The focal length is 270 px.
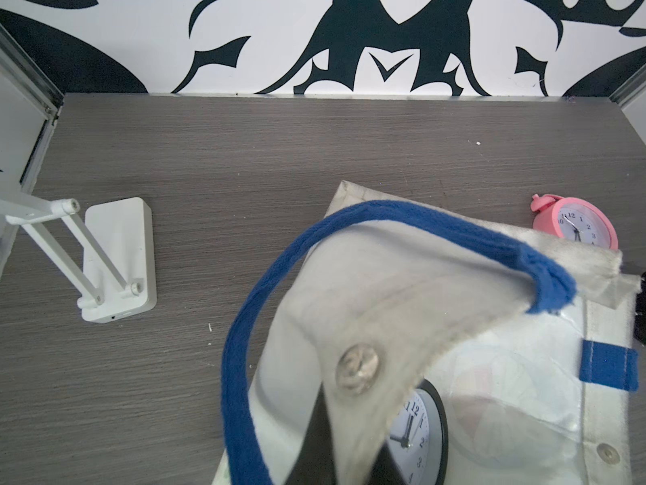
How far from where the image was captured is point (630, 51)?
1.705 feet

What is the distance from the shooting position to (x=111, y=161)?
428mm

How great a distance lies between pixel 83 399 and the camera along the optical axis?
312mm

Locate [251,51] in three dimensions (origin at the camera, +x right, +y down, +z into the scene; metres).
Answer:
(-0.122, -0.308, 0.465)

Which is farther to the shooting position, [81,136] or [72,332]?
[81,136]

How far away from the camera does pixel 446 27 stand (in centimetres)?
45.3

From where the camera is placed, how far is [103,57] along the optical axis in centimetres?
45.1

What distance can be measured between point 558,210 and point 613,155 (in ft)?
0.966

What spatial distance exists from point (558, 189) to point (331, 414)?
610 millimetres

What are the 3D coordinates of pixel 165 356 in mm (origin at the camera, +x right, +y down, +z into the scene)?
(-182, 124, 331)

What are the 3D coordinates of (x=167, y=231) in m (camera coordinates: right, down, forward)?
(-0.215, -0.015, 0.390)

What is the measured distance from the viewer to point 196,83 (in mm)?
499

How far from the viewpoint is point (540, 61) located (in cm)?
51.9

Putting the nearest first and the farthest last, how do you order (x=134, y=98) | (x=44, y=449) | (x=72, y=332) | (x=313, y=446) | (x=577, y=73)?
1. (x=313, y=446)
2. (x=44, y=449)
3. (x=72, y=332)
4. (x=134, y=98)
5. (x=577, y=73)

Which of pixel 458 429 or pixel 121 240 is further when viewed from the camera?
pixel 121 240

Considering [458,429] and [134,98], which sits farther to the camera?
[134,98]

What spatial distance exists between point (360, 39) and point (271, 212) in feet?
1.071

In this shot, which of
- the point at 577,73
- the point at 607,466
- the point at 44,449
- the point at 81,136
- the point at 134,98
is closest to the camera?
the point at 607,466

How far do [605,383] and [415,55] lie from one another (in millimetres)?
522

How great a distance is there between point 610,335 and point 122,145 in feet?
2.131

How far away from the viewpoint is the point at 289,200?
0.425 m

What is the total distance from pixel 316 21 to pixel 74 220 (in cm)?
42.3

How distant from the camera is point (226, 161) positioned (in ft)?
1.456
